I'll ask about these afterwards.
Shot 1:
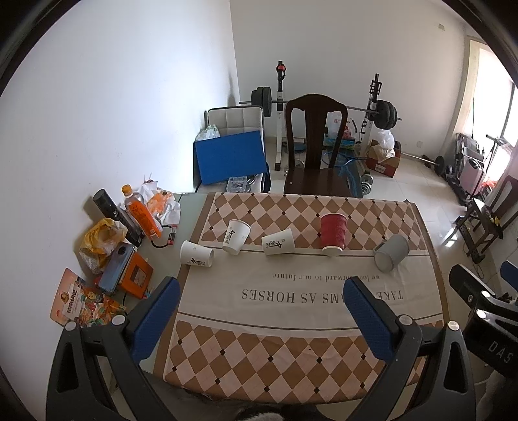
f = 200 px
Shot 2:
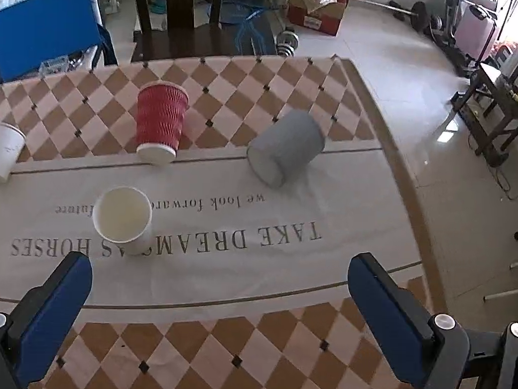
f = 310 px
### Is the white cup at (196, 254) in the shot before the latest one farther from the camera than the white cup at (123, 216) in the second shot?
Yes.

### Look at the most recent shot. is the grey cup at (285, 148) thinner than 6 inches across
Yes.

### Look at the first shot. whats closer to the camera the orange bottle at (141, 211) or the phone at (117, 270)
phone

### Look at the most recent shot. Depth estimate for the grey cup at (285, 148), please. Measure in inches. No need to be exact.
17

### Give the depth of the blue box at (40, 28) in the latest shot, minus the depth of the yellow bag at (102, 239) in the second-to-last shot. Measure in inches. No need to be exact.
20

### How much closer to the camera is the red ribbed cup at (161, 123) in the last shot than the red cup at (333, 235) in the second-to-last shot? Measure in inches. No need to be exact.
3

